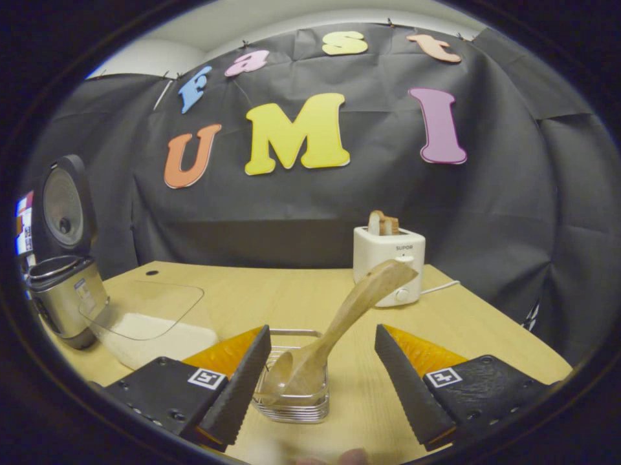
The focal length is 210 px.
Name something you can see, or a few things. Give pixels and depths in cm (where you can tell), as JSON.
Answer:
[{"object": "wooden spoon", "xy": [342, 322]}, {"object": "wooden table", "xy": [270, 299], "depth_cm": 45.9}, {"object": "rice cooker", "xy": [61, 298]}, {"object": "toaster", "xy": [375, 249], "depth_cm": 38.5}, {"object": "chopstick holder", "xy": [295, 394]}]

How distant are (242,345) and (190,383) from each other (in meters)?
0.056

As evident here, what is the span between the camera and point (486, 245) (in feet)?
1.665

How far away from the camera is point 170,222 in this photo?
78.9cm

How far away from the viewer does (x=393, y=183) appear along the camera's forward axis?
1.825 feet

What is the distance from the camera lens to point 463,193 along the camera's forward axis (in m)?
0.508

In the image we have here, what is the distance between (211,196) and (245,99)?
0.473 metres

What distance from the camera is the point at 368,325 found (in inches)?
13.04

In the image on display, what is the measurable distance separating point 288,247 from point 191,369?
616 millimetres

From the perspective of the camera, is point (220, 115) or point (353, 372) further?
point (220, 115)

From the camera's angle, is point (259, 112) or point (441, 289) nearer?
point (441, 289)

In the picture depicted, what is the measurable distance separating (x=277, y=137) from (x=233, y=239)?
422mm

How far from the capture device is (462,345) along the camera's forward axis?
22.5cm

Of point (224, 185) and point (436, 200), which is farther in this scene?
point (224, 185)

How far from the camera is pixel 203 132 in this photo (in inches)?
29.09

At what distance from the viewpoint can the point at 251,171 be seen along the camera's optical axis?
2.221 feet

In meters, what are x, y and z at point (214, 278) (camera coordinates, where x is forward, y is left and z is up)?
(0.608, 0.303, -0.155)

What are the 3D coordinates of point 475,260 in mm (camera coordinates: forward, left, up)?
(527, -526, -87)
